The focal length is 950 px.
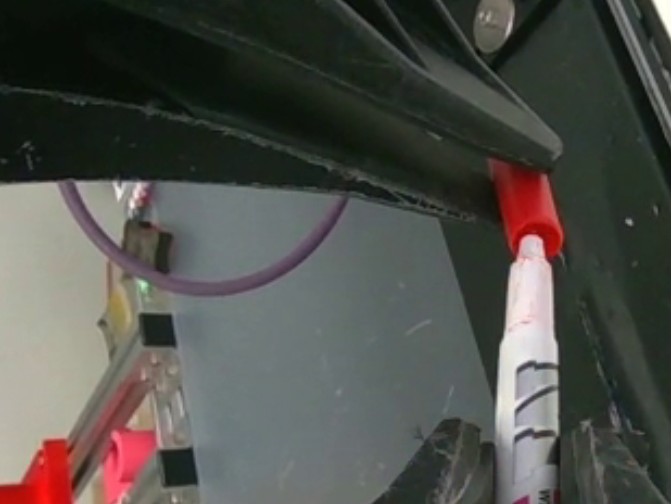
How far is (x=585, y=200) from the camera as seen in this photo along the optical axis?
380mm

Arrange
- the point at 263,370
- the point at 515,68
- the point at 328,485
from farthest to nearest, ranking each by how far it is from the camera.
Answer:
the point at 263,370, the point at 328,485, the point at 515,68

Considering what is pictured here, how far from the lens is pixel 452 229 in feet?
1.524

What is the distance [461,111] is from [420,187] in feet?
0.062

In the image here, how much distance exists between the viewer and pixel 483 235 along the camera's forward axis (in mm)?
441

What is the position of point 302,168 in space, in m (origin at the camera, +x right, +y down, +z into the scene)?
(-0.005, -0.016, 0.191)

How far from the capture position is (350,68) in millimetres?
177

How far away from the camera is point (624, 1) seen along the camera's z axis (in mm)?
372

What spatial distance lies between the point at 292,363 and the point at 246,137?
0.448 m

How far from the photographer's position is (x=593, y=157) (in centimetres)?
37.8

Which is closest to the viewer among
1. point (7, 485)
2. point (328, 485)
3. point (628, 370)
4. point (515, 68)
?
point (628, 370)

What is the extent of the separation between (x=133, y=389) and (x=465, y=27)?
0.533 meters

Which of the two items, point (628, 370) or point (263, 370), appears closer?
point (628, 370)

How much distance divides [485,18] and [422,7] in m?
0.247

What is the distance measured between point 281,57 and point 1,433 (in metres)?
2.372

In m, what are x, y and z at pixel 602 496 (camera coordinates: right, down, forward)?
(0.029, 0.027, 0.099)

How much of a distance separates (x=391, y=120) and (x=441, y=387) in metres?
0.280

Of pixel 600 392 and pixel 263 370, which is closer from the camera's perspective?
pixel 600 392

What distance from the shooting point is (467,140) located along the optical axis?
0.190m

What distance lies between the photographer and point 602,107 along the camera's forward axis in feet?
1.231

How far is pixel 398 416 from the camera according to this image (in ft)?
1.638

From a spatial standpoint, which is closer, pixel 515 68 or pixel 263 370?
pixel 515 68

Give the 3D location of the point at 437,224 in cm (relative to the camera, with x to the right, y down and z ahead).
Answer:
(5.2, -1.4, 47.7)
